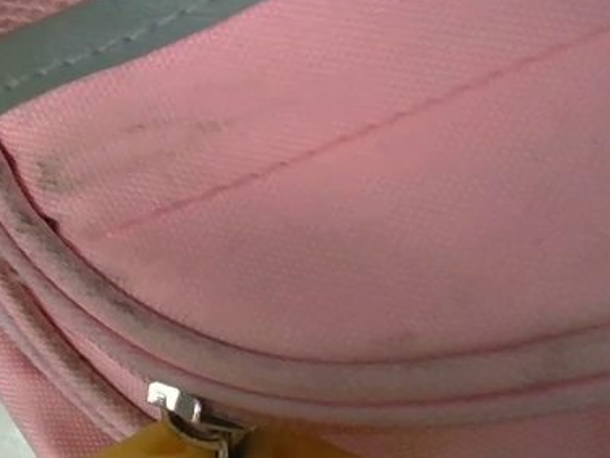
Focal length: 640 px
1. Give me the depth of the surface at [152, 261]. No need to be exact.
About 3 inches
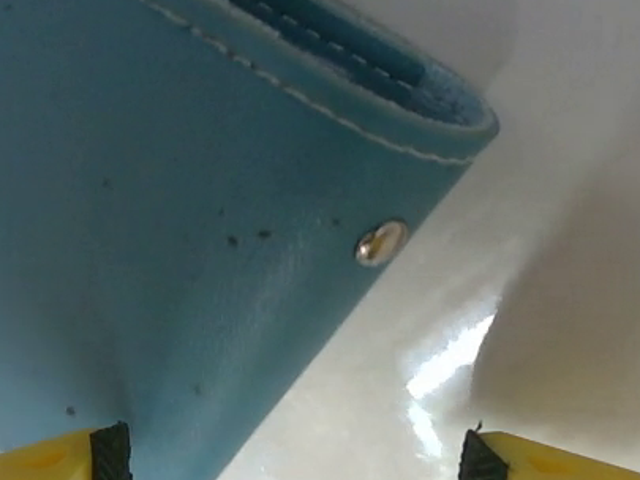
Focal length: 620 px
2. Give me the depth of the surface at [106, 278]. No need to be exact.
About 3 inches
